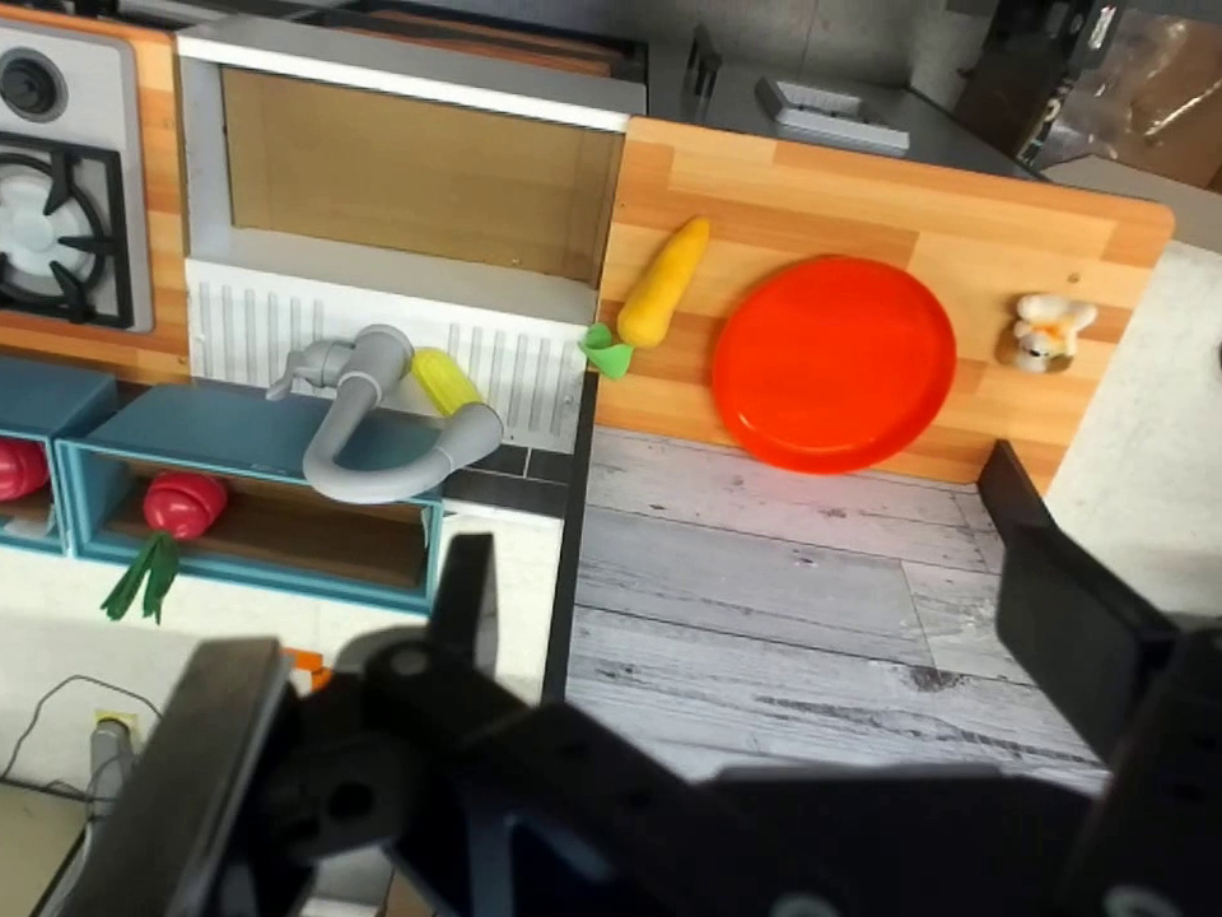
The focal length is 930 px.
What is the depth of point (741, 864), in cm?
7.2
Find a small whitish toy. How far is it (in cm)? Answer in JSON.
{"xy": [1048, 331], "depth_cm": 68.9}
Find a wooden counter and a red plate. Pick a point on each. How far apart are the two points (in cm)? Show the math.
Wooden counter: at (1013, 228), depth ≈ 66.5 cm
Red plate: at (835, 362), depth ≈ 71.7 cm
Offset in the image plane ≈ 14.5 cm
Depth offset = 71.7 - 66.5 = 5.2 cm
Total distance = √(offset in the image plane² + depth offset²) = √(14.5² + 5.2²) = 15.4 cm
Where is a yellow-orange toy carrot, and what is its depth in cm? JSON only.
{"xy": [665, 287], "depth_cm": 66.4}
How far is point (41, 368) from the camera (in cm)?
73.7
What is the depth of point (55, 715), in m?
1.737
